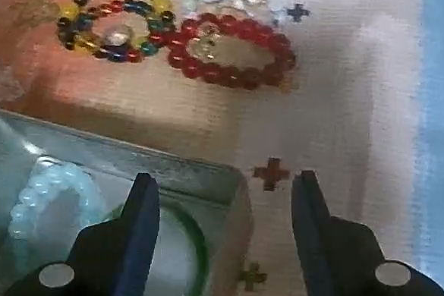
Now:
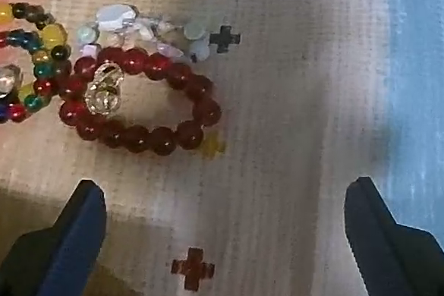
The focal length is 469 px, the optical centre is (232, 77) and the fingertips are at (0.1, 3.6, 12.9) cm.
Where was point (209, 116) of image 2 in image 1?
[287, 62]
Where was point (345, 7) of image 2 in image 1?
out of view
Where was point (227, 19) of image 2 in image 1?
out of view
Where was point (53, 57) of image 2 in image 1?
[162, 18]
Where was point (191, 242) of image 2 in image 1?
[271, 153]
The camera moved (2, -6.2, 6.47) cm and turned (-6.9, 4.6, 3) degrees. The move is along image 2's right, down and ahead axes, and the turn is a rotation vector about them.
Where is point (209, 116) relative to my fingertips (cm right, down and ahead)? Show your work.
Same point in image 1: (287, 62)
Lens distortion: small
With the camera's turn undone = (287, 62) rotated by (6.9, -4.6, -3) degrees = (247, 3)
Shift in y = 3 - 116 = -113 px
Pixels from centre = 3 - 77 = -74 px
Depth = (focal length · move down - pixels from centre · move ahead) / shift = (469 · (-6.2) - (-74) · 6.47) / (-113) = (-2907.8 - (-478.78)) / (-113) = -2429.02 / (-113) = 21.5 cm
Right of the camera = (x - centre x) · depth / focal length = (209 - 232) · 21.5 / 469 = -1.1 cm
Down from the camera = (y - centre y) · depth / focal length = (116 - 77) · 21.5 / 469 = 1.8 cm
From the fingertips = (right, down, depth) - fingertips = (-1.1, 1.8, 21.5) - (0.1, 3.6, 12.9) = (-1.2, -1.8, 8.6) cm
Between the fingers? no
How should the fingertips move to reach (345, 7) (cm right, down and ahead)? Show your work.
Same point in image 1: out of view, so can't triangulate
Estimated depth ≈ 23.5 cm
Right of the camera ≈ 5.8 cm
Down from the camera ≈ -3.6 cm
From the fingertips = (right, down, depth) - fingertips = (5.8, -3.6, 23.5) - (0.1, 3.6, 12.9) = (5.7, -7.2, 10.6) cm
Between the fingers? no
